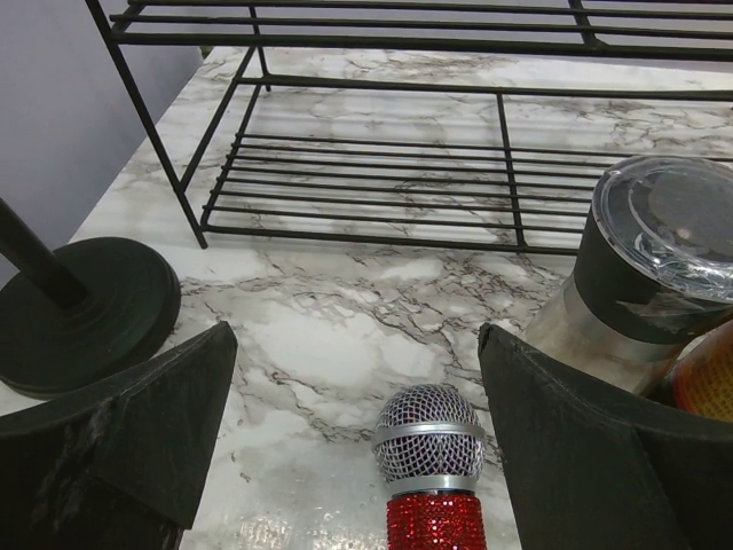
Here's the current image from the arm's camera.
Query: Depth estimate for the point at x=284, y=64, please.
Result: Approximately 45.5 cm
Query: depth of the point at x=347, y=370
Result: Approximately 25.3 cm
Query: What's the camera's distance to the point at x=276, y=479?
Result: Approximately 21.9 cm
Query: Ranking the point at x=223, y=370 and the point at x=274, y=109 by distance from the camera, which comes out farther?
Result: The point at x=274, y=109
